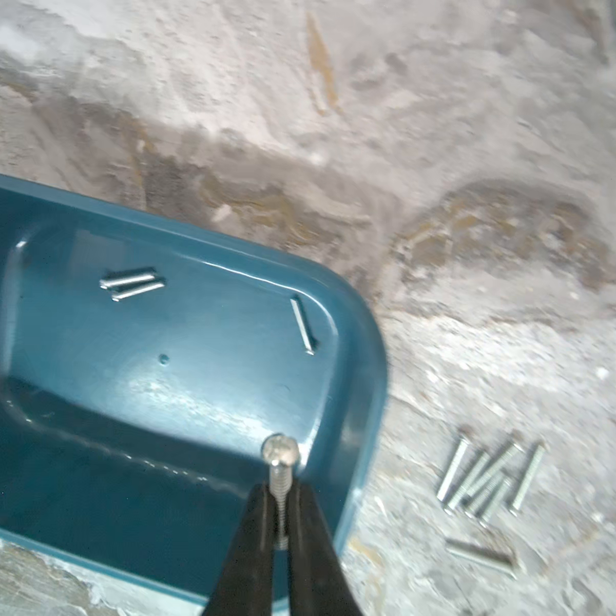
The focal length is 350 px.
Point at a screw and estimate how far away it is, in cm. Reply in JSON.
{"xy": [462, 437], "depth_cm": 21.1}
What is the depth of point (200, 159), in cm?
20.7
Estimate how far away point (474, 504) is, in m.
0.22
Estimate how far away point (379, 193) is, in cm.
20.0
